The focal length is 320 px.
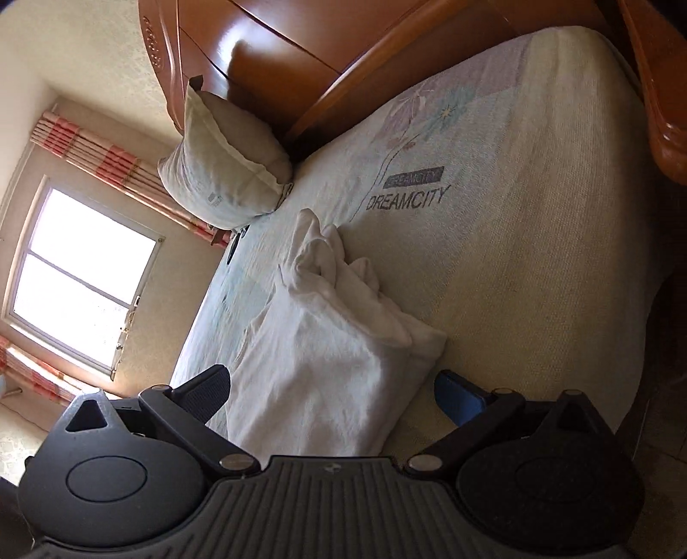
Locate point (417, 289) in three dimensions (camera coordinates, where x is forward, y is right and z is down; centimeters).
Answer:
(18.1, 4.9, -0.4)

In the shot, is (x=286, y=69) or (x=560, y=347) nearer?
(x=560, y=347)

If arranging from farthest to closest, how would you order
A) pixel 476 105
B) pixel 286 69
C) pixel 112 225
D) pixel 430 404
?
pixel 112 225
pixel 286 69
pixel 476 105
pixel 430 404

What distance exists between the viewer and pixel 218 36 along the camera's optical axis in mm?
441

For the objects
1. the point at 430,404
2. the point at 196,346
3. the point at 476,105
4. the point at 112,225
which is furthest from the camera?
the point at 112,225

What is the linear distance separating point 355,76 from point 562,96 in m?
0.328

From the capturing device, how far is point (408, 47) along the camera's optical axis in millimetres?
274

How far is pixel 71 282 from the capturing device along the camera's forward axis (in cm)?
213.5

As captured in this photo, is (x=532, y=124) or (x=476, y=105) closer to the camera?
(x=532, y=124)

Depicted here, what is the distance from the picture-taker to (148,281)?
2.350 m

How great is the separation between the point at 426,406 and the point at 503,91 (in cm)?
21.1

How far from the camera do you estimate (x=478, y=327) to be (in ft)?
0.448

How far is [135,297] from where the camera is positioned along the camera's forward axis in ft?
7.656

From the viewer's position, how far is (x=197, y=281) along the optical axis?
8.144 feet

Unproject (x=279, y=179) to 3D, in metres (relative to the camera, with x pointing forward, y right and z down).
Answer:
(0.693, -0.122, -0.268)

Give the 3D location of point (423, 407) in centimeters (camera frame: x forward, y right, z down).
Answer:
(13.2, 4.0, 4.9)

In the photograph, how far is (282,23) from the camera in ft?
1.120

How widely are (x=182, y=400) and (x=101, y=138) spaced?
286.4 centimetres

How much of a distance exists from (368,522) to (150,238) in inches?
109.49

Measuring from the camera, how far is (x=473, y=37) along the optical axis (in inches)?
8.54

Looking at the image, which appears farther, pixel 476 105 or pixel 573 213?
pixel 476 105

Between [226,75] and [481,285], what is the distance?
73.3 centimetres

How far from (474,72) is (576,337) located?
0.239 meters
